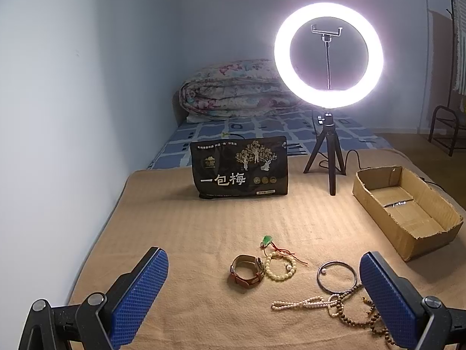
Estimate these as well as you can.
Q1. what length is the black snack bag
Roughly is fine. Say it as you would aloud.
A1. twenty-three centimetres

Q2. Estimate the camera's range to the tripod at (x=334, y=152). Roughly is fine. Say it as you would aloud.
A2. fifty-seven centimetres

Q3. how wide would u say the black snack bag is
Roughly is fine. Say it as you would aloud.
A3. fourteen centimetres

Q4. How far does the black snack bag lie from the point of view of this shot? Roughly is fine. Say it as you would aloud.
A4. fifty-six centimetres

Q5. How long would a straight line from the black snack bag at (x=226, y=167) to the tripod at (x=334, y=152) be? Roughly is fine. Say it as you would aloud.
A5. twenty-eight centimetres

